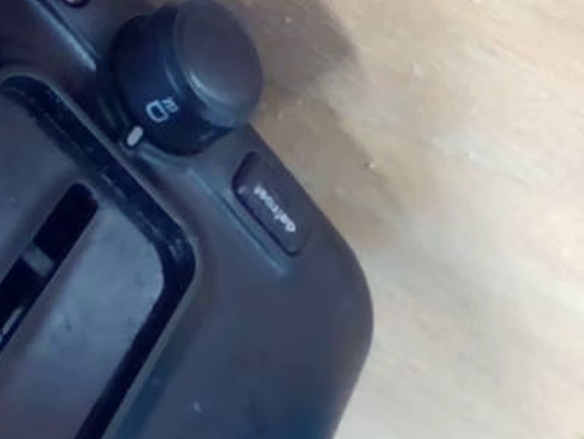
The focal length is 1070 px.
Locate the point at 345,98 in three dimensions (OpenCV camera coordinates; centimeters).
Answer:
(1.6, -3.6, 33.7)

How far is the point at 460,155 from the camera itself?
0.34 m

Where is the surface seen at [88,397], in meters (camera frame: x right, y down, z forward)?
(-0.047, 0.041, 0.248)

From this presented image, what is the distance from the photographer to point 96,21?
0.28 meters

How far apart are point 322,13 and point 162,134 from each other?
6.9 centimetres

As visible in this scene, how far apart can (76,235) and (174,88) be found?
43 mm

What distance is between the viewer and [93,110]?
0.27m

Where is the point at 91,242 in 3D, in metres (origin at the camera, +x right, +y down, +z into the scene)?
(-0.049, 0.005, 0.263)

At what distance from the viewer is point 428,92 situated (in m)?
0.32

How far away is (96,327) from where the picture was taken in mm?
256

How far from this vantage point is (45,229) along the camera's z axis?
25.5 cm

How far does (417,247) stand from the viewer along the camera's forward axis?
0.37 m

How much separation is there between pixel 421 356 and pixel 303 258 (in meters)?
0.11

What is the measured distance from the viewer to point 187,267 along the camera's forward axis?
278 mm

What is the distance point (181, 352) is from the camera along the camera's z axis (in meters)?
0.27
